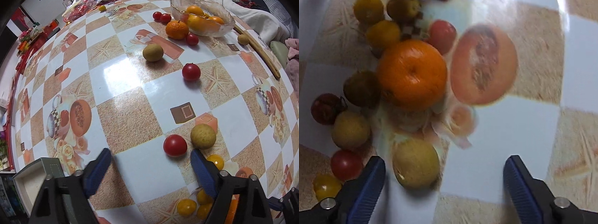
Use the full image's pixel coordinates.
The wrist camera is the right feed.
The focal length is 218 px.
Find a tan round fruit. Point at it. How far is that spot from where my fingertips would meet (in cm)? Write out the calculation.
Where the fingertips would meet: pixel (446, 164), depth: about 12.9 cm
Tan round fruit: pixel (416, 163), depth: about 11.3 cm
Forward = object depth - fingertip depth = 11.3 - 12.9 = -1.6 cm
Right of the fingertips: about -1.6 cm
Down from the fingertips: about -0.5 cm
Straight-line distance = sqrt(forward^2 + right^2 + down^2) = sqrt((-1.6)^2 + (-1.6)^2 + (-0.5)^2) = 2.3 cm
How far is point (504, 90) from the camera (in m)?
0.128
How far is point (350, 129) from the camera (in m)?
0.119
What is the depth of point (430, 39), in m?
0.139
